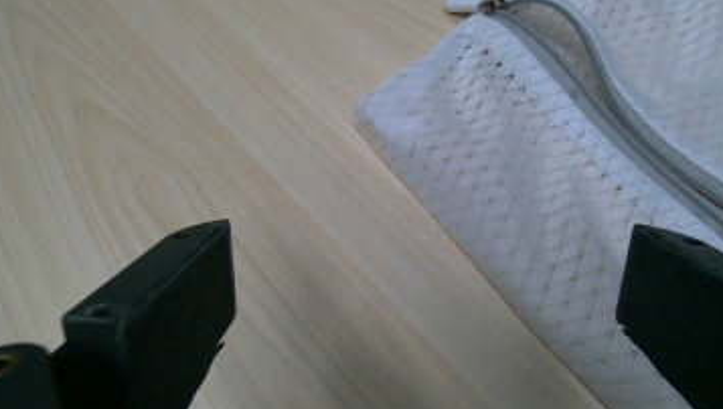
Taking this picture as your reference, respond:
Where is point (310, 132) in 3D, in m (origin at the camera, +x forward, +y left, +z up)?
(0.161, 0.018, 0.026)

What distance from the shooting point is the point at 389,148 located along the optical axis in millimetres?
150

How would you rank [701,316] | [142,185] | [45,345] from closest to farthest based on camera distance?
[701,316]
[45,345]
[142,185]

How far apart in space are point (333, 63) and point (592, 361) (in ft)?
0.451

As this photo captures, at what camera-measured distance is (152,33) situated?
0.198m

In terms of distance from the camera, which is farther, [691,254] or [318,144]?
[318,144]

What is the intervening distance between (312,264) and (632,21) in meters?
0.158

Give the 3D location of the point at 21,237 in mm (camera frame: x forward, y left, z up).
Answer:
(153, 114, -11)

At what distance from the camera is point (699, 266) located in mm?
66

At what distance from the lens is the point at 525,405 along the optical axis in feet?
0.360

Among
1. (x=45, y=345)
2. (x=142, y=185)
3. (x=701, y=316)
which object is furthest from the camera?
(x=142, y=185)

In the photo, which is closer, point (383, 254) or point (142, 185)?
point (383, 254)

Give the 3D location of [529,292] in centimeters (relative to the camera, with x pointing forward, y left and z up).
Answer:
(12.2, -4.8, -2.5)

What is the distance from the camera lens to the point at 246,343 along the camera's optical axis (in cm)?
12.6

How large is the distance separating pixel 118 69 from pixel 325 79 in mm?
89

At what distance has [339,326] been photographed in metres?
0.125

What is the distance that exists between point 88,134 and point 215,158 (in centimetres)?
5.5

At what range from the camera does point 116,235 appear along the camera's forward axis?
0.149m

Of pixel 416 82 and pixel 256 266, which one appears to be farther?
pixel 416 82

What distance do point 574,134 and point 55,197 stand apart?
18.1cm

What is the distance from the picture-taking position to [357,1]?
0.639 feet

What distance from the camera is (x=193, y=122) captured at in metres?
0.169

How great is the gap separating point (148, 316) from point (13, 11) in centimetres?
23.2
